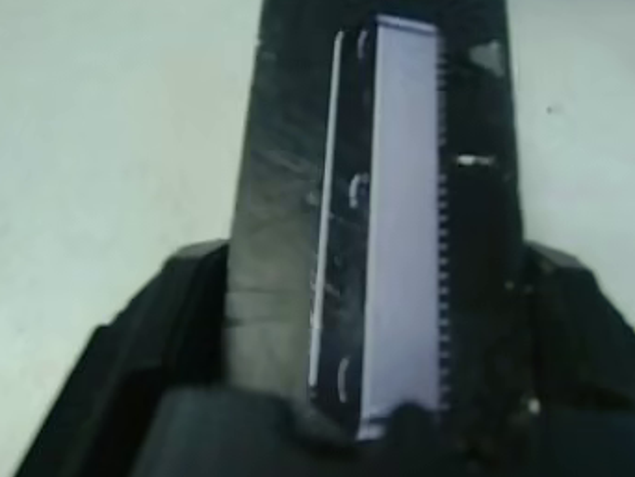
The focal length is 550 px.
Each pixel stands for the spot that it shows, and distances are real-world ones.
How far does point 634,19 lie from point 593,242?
0.297 feet

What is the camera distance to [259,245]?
100 millimetres

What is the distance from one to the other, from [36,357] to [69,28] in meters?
0.08

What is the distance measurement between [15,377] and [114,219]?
0.115 feet

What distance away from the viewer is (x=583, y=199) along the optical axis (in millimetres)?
136

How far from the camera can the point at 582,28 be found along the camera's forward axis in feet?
0.56

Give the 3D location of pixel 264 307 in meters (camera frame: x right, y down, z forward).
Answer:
(-0.009, 0.012, 0.093)

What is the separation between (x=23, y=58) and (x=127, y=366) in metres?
0.09

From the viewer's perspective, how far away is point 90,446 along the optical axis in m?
0.07

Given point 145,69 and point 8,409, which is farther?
point 145,69

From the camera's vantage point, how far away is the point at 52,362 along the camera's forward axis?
100mm

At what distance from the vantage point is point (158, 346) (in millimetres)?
78

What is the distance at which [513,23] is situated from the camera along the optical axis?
0.17 metres

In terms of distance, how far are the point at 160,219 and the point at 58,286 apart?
23 millimetres

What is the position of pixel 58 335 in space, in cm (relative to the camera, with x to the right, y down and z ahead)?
(-4.7, 1.8, 10.2)

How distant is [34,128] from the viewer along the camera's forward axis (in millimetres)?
124

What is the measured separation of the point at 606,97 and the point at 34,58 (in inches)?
5.78

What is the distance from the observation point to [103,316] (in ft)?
0.34

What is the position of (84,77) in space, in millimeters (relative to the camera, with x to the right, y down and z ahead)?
(-51, -35, 132)
